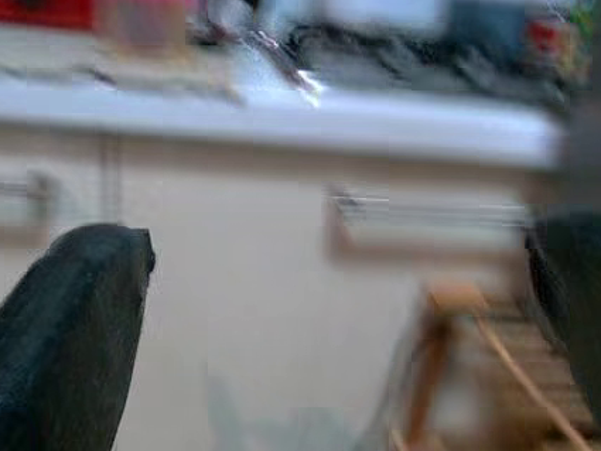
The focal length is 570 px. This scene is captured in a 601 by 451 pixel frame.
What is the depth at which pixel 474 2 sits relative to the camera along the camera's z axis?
0.827 metres

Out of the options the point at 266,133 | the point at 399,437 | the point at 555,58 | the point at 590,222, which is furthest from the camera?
the point at 555,58

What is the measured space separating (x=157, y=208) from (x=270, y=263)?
0.369ft

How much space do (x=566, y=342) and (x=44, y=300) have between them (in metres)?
0.077

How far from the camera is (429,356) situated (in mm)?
557

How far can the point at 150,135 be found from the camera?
464mm

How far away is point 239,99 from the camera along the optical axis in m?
0.452

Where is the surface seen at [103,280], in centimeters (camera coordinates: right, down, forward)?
(-2.6, 0.7, 7.6)

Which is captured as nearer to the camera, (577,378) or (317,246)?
(577,378)

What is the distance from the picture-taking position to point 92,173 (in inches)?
18.64

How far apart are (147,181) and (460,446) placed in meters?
0.418

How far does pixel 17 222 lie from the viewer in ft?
1.580

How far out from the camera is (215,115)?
1.494ft

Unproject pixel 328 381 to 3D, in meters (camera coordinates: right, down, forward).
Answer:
(0.028, 0.157, 0.584)

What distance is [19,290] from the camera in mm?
70

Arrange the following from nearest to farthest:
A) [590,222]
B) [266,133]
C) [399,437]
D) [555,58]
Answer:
1. [590,222]
2. [266,133]
3. [399,437]
4. [555,58]

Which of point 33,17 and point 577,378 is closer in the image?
point 577,378

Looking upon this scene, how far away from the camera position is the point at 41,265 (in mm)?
76

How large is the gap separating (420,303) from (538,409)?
17.4cm

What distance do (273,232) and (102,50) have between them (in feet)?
0.907

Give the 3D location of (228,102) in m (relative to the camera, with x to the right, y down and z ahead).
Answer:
(-0.058, -0.099, 0.452)
